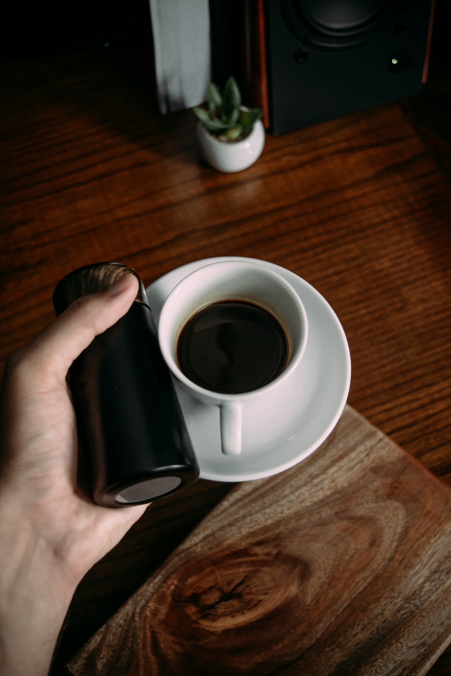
Is the black grinder at less than 20 cm from the camera? Return JSON.
Answer:
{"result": false}
camera to the white saucer distance pls
Give it in centimeters. Return JSON.
Answer:
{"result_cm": 44.9}
How much distance separates the camera from the spot at [264, 438]? Give it in centimeters. Return JSON.
Answer:
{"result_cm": 44.3}
Could you work out the distance between the wooden lid at [92, 283] and the white ceramic mug at [224, 291]? Give it in centimeters. Return JSON.
Answer:
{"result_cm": 8.5}
How far is the white ceramic mug from where the picture was taken? Give it in centimeters. Return JSON.
Answer:
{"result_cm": 45.8}
what is distance of the wooden lid to the camera
Give it in centimeters. Return JSON.
Answer:
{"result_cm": 43.1}
When you look at this photo, can you tell me which of the two, the spot at [316, 505] or the spot at [369, 124], is positioned farther away from the camera that took it? Return JSON.
Answer:
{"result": "spot at [369, 124]"}
how far away is the spot at [27, 488] from the camera in this shot
Give it in centimeters. Return JSON.
Answer:
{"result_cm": 43.4}
